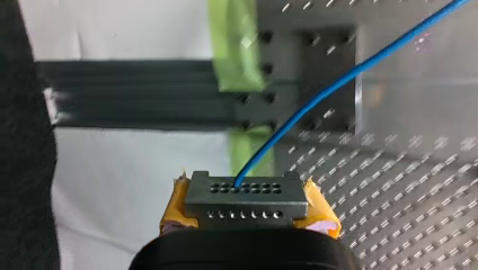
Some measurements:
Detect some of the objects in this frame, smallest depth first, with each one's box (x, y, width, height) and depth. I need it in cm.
- black metal plate: [259, 24, 97, 108], 31.5 cm
- perforated metal plate: [257, 0, 221, 269], 31.8 cm
- green tape: [209, 0, 57, 92], 33.4 cm
- green tape: [229, 127, 45, 50], 37.1 cm
- black cloth: [0, 0, 60, 269], 52.6 cm

